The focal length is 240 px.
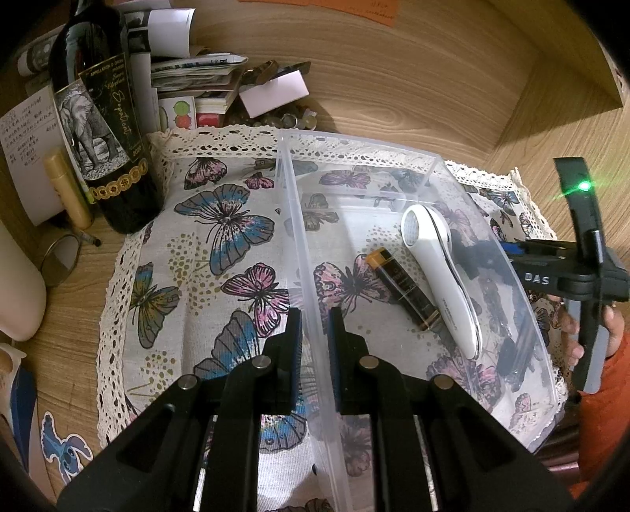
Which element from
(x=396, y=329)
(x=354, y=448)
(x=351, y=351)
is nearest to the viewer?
(x=351, y=351)

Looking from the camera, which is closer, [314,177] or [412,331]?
[412,331]

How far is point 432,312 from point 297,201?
0.443 ft

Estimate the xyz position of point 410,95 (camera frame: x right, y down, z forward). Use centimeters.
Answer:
(15.1, -25.3, 30.1)

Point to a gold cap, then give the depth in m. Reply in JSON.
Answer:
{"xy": [377, 258], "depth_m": 0.194}

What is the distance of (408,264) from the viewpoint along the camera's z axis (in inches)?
8.41

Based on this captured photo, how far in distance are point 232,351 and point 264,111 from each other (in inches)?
9.34

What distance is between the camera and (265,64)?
0.208 m

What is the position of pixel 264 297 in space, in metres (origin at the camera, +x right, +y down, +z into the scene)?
(-0.036, 0.030, 0.170)

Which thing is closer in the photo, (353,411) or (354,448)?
(353,411)

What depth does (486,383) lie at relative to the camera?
0.495 feet

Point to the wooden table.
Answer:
[71,346]

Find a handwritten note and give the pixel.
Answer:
(23,137)

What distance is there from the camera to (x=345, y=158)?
8.01 inches

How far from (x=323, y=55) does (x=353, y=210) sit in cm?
22.3

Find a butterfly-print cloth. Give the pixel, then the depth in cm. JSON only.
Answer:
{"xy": [221, 252], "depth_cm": 18.4}

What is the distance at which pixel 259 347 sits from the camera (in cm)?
14.7

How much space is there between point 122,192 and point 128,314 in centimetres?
10.2

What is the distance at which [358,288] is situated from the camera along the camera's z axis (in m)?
0.189

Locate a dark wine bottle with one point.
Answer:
[106, 117]

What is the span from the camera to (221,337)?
14.6 cm

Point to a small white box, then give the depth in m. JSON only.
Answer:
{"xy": [275, 92], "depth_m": 0.218}

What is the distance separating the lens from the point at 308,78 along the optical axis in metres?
0.269
